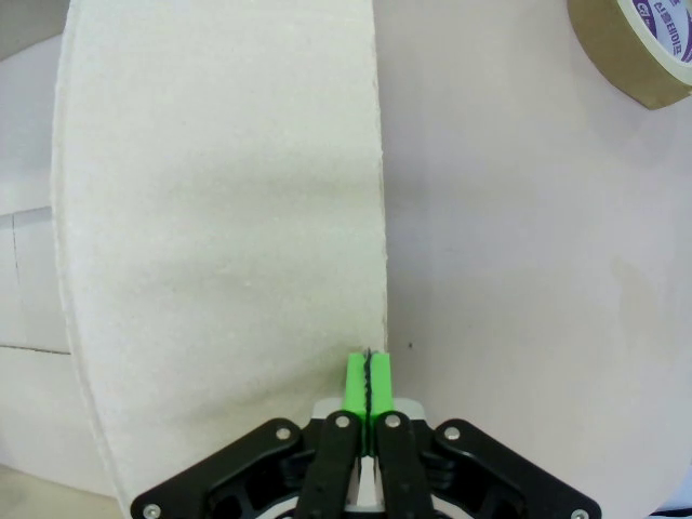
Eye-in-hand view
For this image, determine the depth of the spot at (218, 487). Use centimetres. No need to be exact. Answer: 7 centimetres.
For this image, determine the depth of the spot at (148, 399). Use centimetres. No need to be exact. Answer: 13 centimetres.
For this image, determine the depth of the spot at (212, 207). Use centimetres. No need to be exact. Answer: 12 centimetres.
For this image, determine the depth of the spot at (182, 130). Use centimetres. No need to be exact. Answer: 11 centimetres.
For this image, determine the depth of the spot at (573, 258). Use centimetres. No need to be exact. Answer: 21 centimetres.
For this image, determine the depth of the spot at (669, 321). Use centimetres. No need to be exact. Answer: 23 centimetres.
